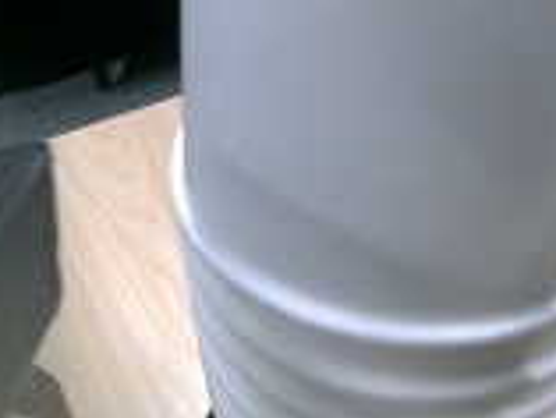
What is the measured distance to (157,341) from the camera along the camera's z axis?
0.422m

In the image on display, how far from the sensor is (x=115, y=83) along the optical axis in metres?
1.538

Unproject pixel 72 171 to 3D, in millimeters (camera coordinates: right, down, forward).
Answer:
(-140, -26, 524)

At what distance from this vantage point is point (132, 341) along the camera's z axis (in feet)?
1.385

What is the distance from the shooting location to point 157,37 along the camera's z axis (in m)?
1.451

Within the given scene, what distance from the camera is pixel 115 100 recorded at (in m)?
1.507

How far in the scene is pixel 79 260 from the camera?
0.466m

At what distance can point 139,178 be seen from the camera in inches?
20.26

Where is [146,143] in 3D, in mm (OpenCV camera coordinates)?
(-92, -47, 540)

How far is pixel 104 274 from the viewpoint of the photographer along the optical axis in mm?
456

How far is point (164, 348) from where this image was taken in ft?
1.374
